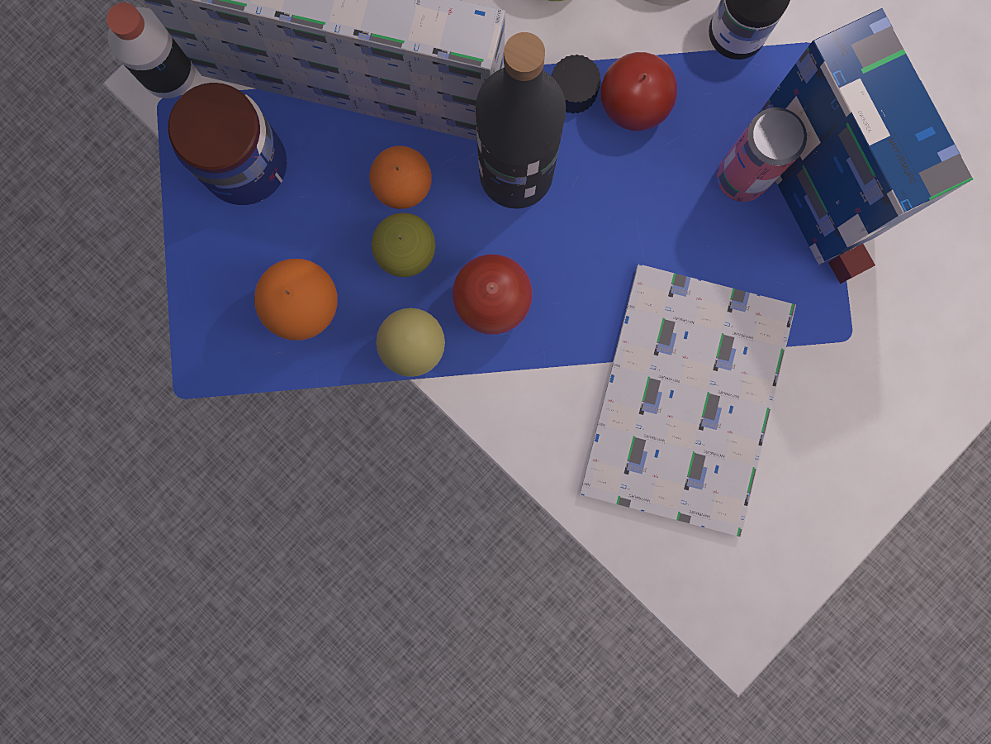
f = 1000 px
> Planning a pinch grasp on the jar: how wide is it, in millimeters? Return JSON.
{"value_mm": 86}
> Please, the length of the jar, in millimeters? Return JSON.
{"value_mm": 131}
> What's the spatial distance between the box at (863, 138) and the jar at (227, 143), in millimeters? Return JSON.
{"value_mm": 549}
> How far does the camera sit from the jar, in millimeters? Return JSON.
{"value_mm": 905}
